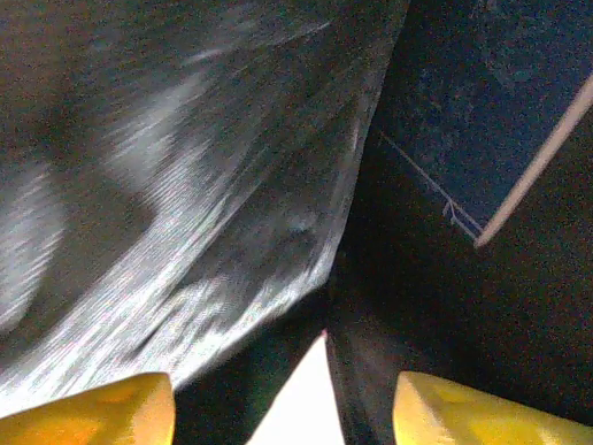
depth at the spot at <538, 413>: 7.2 centimetres
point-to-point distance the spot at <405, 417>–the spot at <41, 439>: 6.4 centimetres
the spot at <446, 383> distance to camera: 8.3 centimetres
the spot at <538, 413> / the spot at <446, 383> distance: 1.6 centimetres
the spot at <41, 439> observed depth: 6.8 centimetres
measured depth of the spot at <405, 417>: 8.6 centimetres
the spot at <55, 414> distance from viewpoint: 7.0 centimetres
